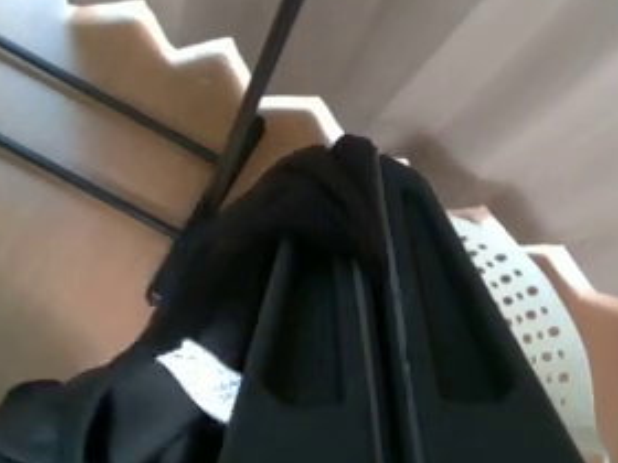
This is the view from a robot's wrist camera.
**Question:** What is the depth value of the spot at pixel [166, 265], in feet? Return JSON.
**Answer:** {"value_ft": 4}

**Question:** How much distance separates the camera from the spot at pixel [89, 148], in feet? Return JSON.
**Answer:** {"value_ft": 4}

**Question:** distance the spot at pixel [371, 5] and the spot at pixel [480, 166]
(Unit: feet) Return JSON.
**Answer:** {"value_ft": 1}

**Question:** What distance is the spot at pixel [32, 199] from the camera at, in feet? Return JSON.
**Answer:** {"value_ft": 4}

**Question:** How far off is the spot at pixel [480, 166] from whoever took this picture, in feet? Return JSON.
**Answer:** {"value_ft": 4}

**Question:** Please give distance of the spot at pixel [166, 265] from the spot at pixel [89, 148]. (Unit: feet) Return JSON.
**Answer:** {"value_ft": 1}

**Question:** depth of the spot at pixel [371, 5]
(Unit: feet) Return JSON.
**Answer:** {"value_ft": 4}

**Question:** Distance of the spot at pixel [597, 208] from the lens, in feet? Return JSON.
**Answer:** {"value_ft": 4}

